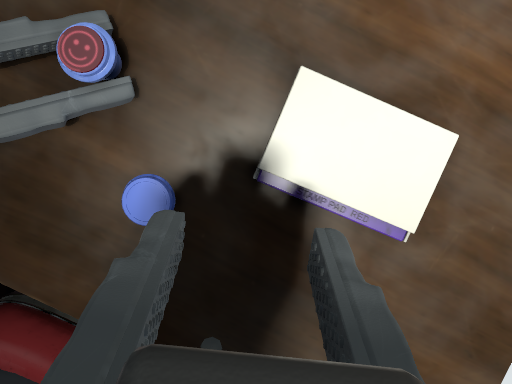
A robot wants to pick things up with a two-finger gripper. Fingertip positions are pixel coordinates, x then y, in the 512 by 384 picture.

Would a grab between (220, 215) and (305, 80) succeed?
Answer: No

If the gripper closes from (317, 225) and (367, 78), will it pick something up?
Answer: Yes

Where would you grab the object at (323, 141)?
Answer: [[320, 229], [385, 82]]

